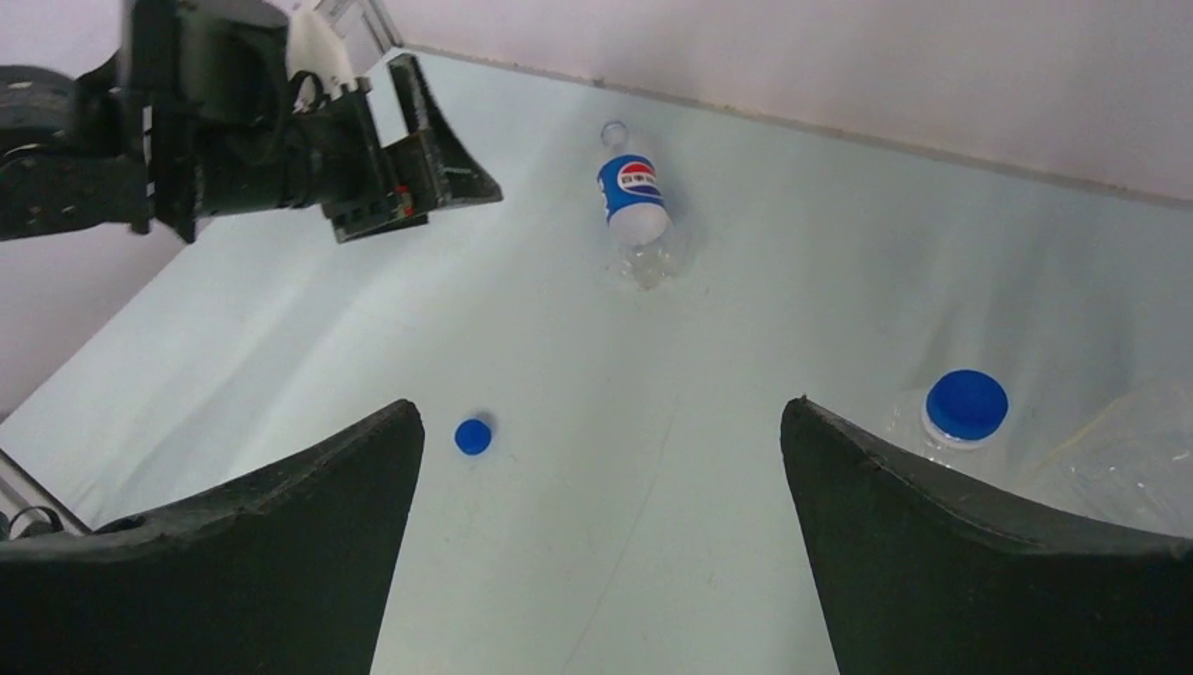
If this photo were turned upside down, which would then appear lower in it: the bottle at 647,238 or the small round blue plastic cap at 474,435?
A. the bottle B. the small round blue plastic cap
A
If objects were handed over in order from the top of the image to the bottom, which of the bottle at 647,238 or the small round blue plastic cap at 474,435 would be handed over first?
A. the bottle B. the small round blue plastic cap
A
